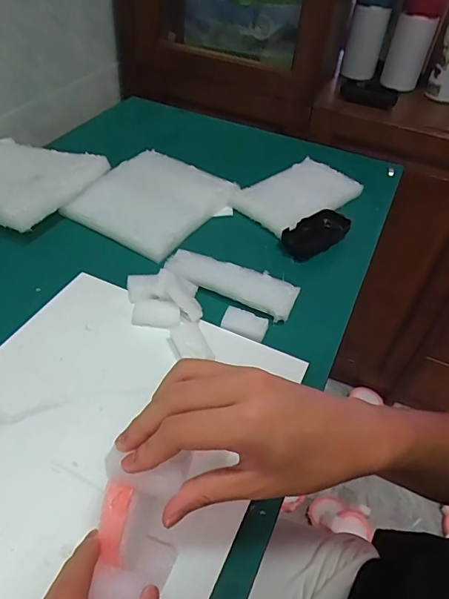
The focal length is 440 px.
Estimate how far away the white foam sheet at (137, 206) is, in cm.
67.3
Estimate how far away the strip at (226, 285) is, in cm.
54.7
